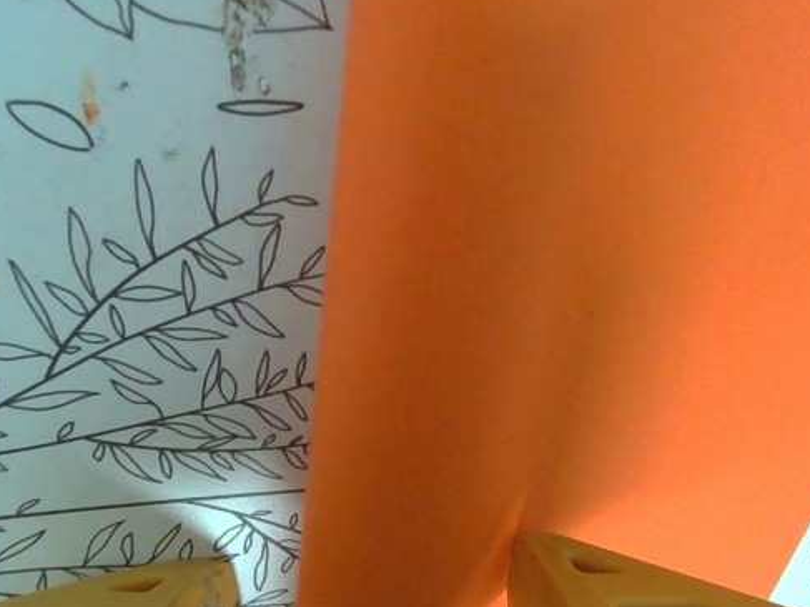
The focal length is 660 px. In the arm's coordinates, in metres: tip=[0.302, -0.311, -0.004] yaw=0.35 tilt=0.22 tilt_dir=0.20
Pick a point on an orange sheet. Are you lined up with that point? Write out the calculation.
Orange sheet: at (607, 306)
Spot straight below the gripper: (360, 568)
Offset right in the picture ≈ 0.030 m
Offset up in the picture ≈ 0.039 m
Picture right, in the arm's axes = (cos(yaw), sin(yaw)) = (cos(0.35), sin(0.35)) = (0.939, 0.343)
Picture up, in the arm's axes = (-sin(yaw), cos(yaw)) = (-0.343, 0.939)
Move = offset right * picture right + offset up * picture up = 0.030 * (0.939, 0.343) + 0.039 * (-0.343, 0.939) = (0.015, 0.047) m
Target = tip + move = (0.302, -0.311) + (0.015, 0.047) = (0.317, -0.264) m
Distance to move = sqrt(0.015^2 + 0.047^2) = 0.049 m
Lined up (within 0.02 m)? 0.049 >= 0.02, so no
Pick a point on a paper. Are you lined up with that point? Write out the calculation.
Paper: at (79, 132)
Spot straight below the gripper: (360, 568)
Offset right in the picture ≈ -0.026 m
Offset up in the picture ≈ 0.063 m
Picture right, in the arm's axes = (cos(yaw), sin(yaw)) = (cos(0.35), sin(0.35)) = (0.939, 0.343)
Picture up, in the arm's axes = (-sin(yaw), cos(yaw)) = (-0.343, 0.939)
Move = offset right * picture right + offset up * picture up = -0.026 * (0.939, 0.343) + 0.063 * (-0.343, 0.939) = (-0.046, 0.050) m
Target = tip + move = (0.302, -0.311) + (-0.046, 0.050) = (0.256, -0.261) m
Distance to move = sqrt((-0.046)^2 + 0.050^2) = 0.068 m
Lined up (within 0.02 m)? 0.068 >= 0.02, so no
